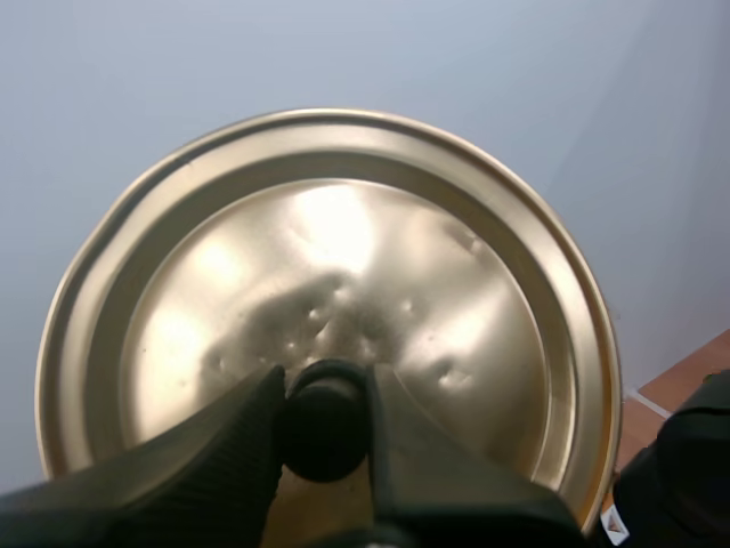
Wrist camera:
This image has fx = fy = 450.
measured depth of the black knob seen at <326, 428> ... 10.9 cm
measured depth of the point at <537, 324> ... 14.6 cm
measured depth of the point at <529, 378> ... 14.5 cm
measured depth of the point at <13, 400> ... 37.4 cm
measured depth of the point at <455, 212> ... 14.9 cm
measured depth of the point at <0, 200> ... 32.7 cm
